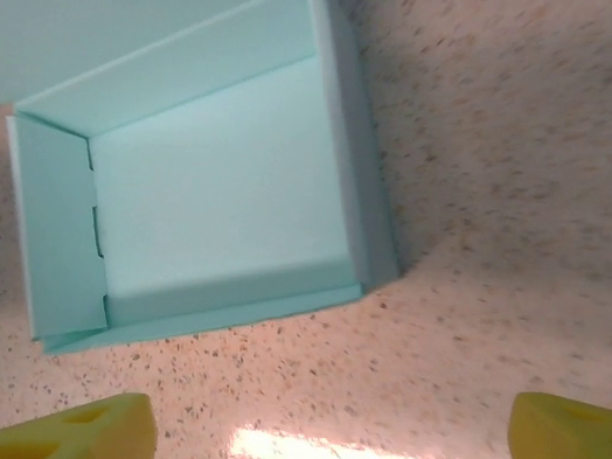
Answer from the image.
Need depth of the box near 211,201 from the camera. I need it in cm. No need to be exact. Answer in JSON.
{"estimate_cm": 21}

Does the gap between the lens and the surface at 382,393 exceed 40 centimeters? Answer in JSON.
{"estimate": false}

Say the depth of the surface at 238,101. I need it in cm. No need to be exact. Answer in JSON.
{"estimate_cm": 21}

I want to know how far the surface at 272,245 is from the camera. I need it in cm. No need to be exact. Answer in JSON.
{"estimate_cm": 20}

What's the z-distance of the surface at 296,343 from the camera? I need it in cm. No need to be exact. Answer in JSON.
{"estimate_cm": 19}

Camera distance of the surface at 77,300? I need it in cm. No need to be exact. Answer in JSON.
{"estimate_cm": 21}

How far is the box near 211,201 from the surface at 77,300? I need it in cm. No need to be exact. Answer in JSON.
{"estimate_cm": 8}

Give the depth of the surface at 561,409 relative to the camera. I need it in cm. No need to be exact. Answer in JSON.
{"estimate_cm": 8}

